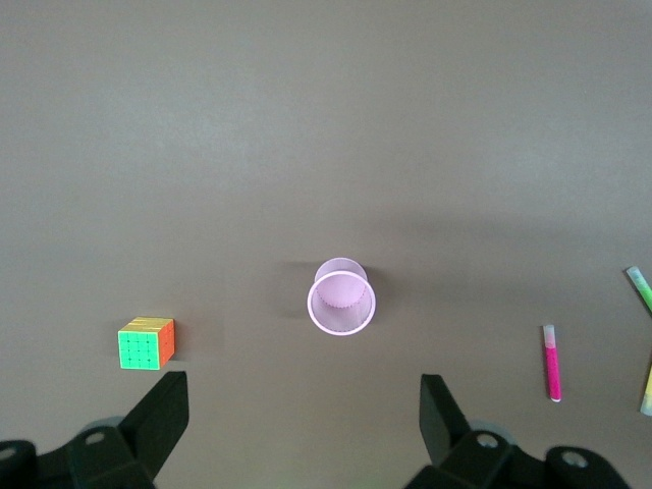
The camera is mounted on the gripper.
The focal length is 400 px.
depth reading for pixel (54, 63) ... 56.8 cm
larger camera distance pixel (502, 26) or pixel (545, 463) ... pixel (502, 26)
less depth (pixel (427, 422) vs pixel (329, 122)) ... pixel (427, 422)
estimated depth of pixel (68, 289) ... 63.0 cm
pixel (163, 120) distance from lens ... 58.0 cm
